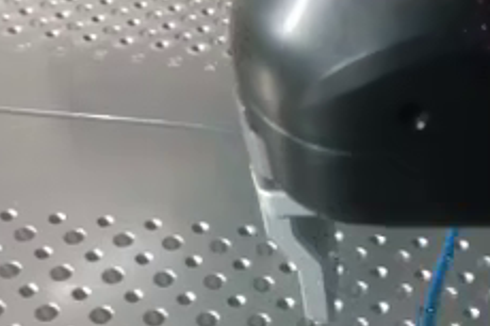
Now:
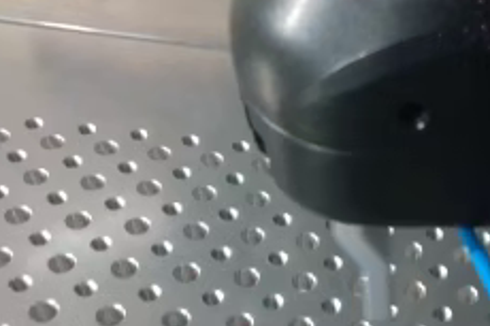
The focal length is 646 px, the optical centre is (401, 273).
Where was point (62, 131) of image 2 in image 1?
[83, 226]
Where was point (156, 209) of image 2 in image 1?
[172, 301]
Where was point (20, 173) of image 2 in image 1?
[47, 272]
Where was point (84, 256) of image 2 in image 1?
out of view
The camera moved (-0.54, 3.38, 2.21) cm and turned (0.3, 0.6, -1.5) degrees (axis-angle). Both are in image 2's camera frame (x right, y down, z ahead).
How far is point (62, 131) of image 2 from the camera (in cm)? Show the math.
Match in image 1: (83, 226)
Lens distortion: small
Without the rotation = (83, 226) rotated by (-0.3, -0.6, 1.5) degrees = (76, 221)
Parallax in y = 221 - 131 = 90 px
Pixels from centre = 221 - 273 = -52 px
Depth = (focal length · move down - pixels from centre · move ahead) / parallax = (646 · 3.38 - (-52) · 2.21) / 90 = (2183.48 - (-114.92)) / 90 = 2298.4 / 90 = 25.5 cm
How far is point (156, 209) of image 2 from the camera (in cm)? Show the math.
Match in image 1: (172, 301)
Lens distortion: small
Without the rotation = (172, 301) rotated by (-0.3, -0.6, 1.5) degrees = (164, 298)
Parallax in y = 298 - 209 = 89 px
Pixels from centre = 298 - 273 = 25 px
Depth = (focal length · move down - pixels from centre · move ahead) / parallax = (646 · 3.38 - 25 · 2.21) / 89 = (2183.48 - 55.25) / 89 = 2128.23 / 89 = 23.9 cm
